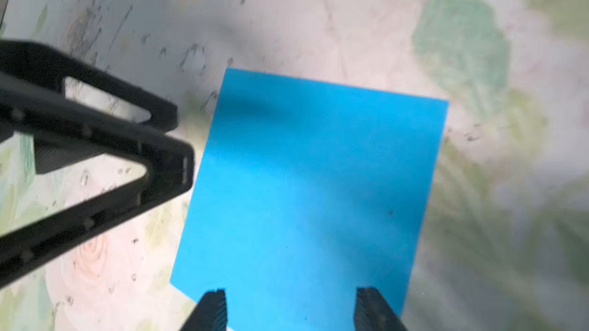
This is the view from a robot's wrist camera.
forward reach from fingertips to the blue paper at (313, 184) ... 5.5 centimetres.
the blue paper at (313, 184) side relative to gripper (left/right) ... Right.
